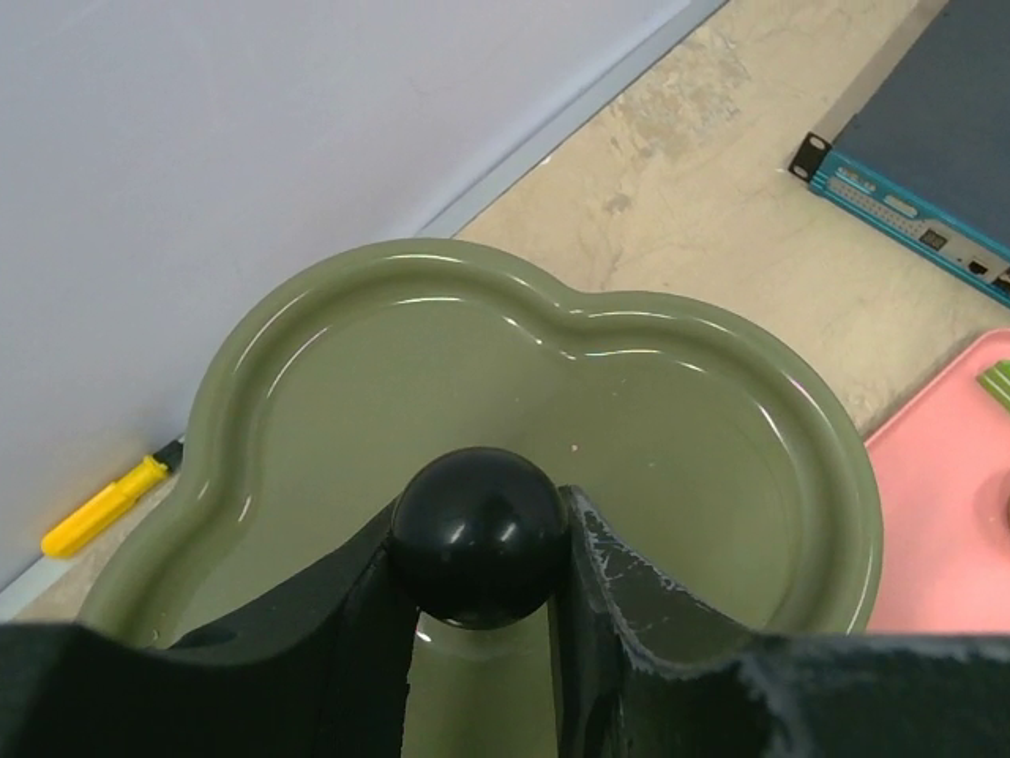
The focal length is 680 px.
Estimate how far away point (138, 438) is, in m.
0.427
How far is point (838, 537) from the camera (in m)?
0.170
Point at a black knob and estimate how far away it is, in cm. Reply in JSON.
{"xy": [478, 532], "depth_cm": 10.6}
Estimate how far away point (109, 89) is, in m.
0.287
